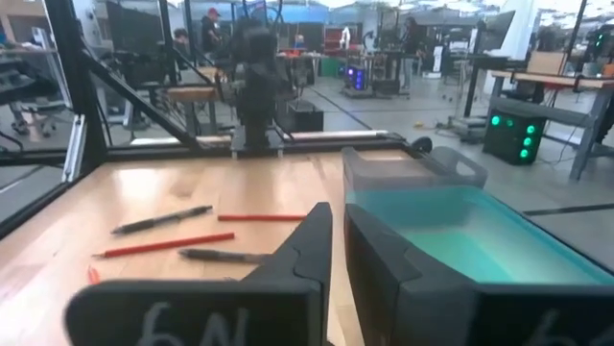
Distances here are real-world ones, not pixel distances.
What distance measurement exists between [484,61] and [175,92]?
3594 mm

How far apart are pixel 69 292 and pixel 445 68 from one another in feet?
17.768

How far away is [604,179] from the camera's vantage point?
274.3 cm

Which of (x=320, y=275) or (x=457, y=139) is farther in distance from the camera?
(x=457, y=139)

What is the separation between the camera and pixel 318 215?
0.095m

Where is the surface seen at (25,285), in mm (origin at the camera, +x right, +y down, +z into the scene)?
(-310, 126, 340)

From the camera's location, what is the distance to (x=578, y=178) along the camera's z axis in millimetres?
2776

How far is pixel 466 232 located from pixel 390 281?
1.421 ft

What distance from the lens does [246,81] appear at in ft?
1.819

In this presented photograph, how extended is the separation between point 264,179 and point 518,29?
4.234 m

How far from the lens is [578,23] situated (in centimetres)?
283.1

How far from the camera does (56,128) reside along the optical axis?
3514mm

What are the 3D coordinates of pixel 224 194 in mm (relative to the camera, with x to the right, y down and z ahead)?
(-147, 42, 556)

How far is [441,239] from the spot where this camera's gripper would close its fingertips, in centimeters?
37.1

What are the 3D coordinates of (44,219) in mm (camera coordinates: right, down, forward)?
(-401, 74, 472)

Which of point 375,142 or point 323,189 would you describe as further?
point 375,142

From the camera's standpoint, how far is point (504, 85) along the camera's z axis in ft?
11.829

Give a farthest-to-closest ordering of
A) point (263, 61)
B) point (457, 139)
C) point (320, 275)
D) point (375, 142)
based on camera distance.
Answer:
point (457, 139), point (375, 142), point (263, 61), point (320, 275)

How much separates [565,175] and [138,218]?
11.673 feet

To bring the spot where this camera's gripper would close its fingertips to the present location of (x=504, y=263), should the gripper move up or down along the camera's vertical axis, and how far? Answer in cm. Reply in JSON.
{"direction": "down", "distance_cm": 9.3}

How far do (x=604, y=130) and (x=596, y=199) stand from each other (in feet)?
3.416

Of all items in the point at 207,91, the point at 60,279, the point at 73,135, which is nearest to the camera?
the point at 60,279

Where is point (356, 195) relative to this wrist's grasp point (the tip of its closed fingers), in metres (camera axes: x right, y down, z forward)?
(0.056, 0.014, 0.305)

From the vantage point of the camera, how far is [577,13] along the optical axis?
9.307ft

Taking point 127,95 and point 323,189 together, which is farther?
point 127,95

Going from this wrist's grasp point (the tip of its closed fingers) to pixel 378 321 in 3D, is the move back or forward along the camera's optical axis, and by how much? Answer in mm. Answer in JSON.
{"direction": "back", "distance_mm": 36}

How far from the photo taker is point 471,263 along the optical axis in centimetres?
37.9
